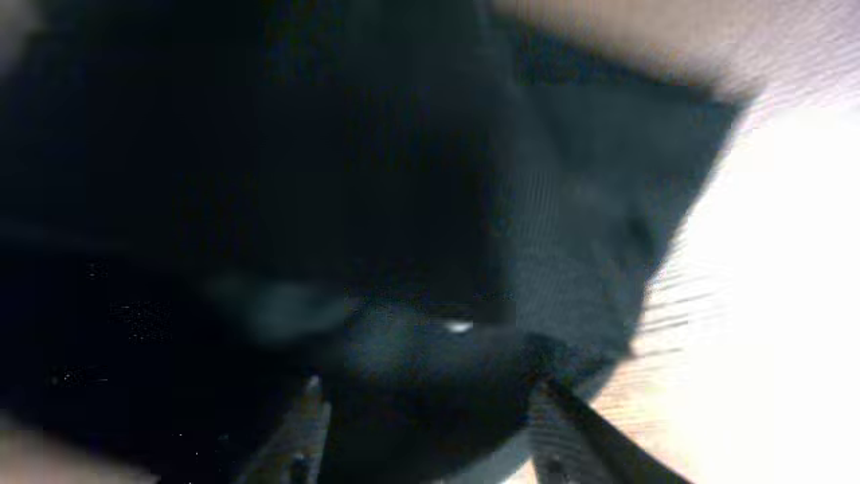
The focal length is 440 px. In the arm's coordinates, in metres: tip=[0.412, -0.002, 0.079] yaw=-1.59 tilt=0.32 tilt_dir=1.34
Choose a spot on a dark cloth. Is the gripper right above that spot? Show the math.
Dark cloth: pixel (378, 152)
Spot straight below the gripper: (487, 269)
Offset right in the picture ≈ -0.041 m
Offset up in the picture ≈ 0.040 m
Picture right, in the arm's axes = (cos(yaw), sin(yaw)) = (cos(-1.59), sin(-1.59)) = (-0.019, -1.000)
Picture up, in the arm's axes = (-sin(yaw), cos(yaw)) = (1.000, -0.019)
Move = offset right × picture right + offset up × picture up = -0.041 × (-0.019, -1.000) + 0.040 × (1.000, -0.019) = (0.041, 0.040) m
Target = tip + move = (0.412, -0.002) + (0.041, 0.040) = (0.453, 0.038) m
Distance to move = √(0.041² + 0.040²) = 0.057 m
Lined up (within 0.02 m)? 0.057 ≥ 0.02, so no
